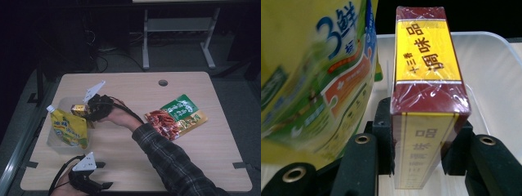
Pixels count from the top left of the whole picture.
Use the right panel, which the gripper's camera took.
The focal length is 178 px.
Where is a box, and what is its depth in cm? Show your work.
Position in the image: (426, 94)
Edges: (391, 98), (468, 98)
Size in pixels = 468 - 391 = 77 px
Actual size: about 2.4 cm
Distance = focal length * actual size / size in pixels = 178 * 2.4 / 77 = 5.5 cm
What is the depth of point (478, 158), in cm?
6.3
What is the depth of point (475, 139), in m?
0.069
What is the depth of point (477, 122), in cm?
25.3
